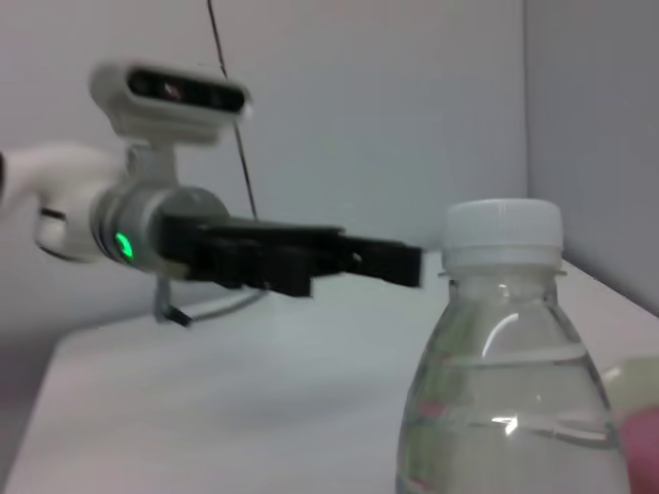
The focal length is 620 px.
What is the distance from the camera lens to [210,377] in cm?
60.2

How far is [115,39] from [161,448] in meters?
0.419

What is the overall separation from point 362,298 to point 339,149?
0.188 meters

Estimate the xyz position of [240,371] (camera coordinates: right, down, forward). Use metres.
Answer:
(-0.093, 0.119, 0.605)

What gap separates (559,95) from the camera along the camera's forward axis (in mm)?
711

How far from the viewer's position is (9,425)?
30.29 inches

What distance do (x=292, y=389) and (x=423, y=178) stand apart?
355 millimetres

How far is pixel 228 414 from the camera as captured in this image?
544 millimetres

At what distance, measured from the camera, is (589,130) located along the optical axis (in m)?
0.667

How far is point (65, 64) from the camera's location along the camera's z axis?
0.656 m

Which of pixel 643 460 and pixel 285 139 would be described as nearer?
pixel 643 460

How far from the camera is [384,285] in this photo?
0.737 m

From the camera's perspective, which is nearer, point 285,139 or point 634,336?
point 634,336

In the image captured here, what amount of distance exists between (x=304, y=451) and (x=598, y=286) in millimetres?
373

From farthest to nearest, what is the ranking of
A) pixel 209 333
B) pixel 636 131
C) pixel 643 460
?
pixel 209 333, pixel 636 131, pixel 643 460

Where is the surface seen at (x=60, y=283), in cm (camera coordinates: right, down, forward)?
(-31.9, 4.1, 72.7)

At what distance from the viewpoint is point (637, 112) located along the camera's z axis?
582 mm

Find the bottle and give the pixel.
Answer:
[504, 371]
